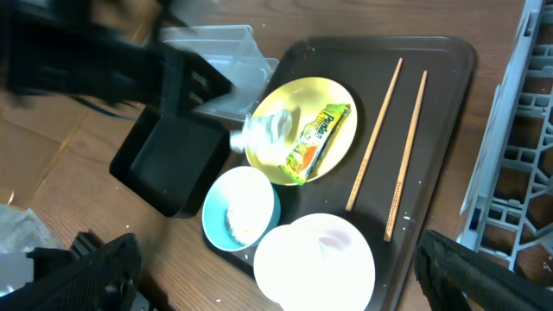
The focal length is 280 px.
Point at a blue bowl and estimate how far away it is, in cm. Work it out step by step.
Pixel: (243, 185)
Opposite edges: (208, 239), (269, 181)
Size in the image = sqrt((269 - 208)^2 + (239 - 181)^2) = 84 px
Actual size ≈ 11.7 cm
Distance = focal length * actual size / size in the image = 280 * 11.7 / 84 = 39.0 cm
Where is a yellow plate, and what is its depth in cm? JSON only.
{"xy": [304, 95], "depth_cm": 46.3}
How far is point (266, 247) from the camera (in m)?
0.299
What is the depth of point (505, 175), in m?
0.293
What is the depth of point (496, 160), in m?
0.221
